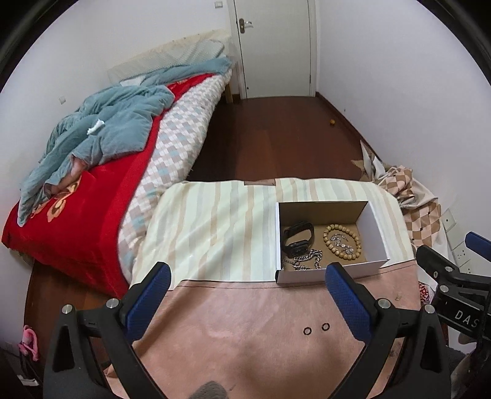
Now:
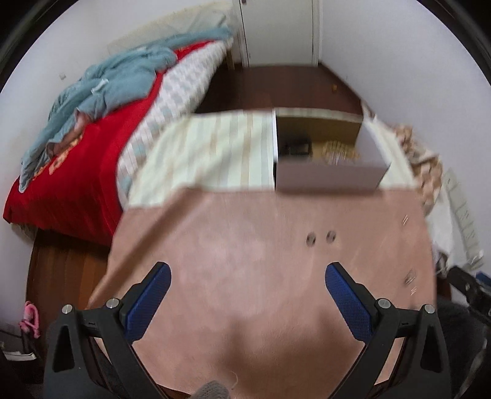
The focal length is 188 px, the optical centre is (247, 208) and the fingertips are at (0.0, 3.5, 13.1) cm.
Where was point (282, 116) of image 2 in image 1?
[285, 201]
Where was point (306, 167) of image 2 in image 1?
[307, 270]
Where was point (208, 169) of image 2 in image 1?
[210, 262]
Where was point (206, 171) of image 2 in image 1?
[209, 265]
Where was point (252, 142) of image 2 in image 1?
[254, 227]
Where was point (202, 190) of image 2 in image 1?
[206, 284]
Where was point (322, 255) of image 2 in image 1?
[317, 342]
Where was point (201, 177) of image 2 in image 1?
[204, 272]
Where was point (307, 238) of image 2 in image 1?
[304, 329]
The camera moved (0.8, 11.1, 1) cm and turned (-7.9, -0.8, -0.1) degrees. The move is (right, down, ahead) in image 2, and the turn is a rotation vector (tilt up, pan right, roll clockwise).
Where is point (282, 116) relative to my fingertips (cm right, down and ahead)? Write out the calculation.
Match in image 1: (285, 201)
Lens distortion: too large to triangulate
Depth ≈ 29.4 cm
Right of the camera ≈ 6.2 cm
Down from the camera ≈ -15.9 cm
From the fingertips = (right, down, depth) - fingertips = (6.2, -15.9, 29.4) - (0.0, 3.5, 13.1) = (6.2, -19.4, 16.3) cm
Between the fingers? no
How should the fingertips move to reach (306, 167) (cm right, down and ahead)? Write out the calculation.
Match in image 1: (307, 270)
Lens distortion: too large to triangulate
Depth ≈ 23.8 cm
Right of the camera ≈ 7.9 cm
Down from the camera ≈ -5.5 cm
From the fingertips = (right, down, depth) - fingertips = (7.9, -5.5, 23.8) - (0.0, 3.5, 13.1) = (7.9, -9.0, 10.7) cm
Between the fingers? no
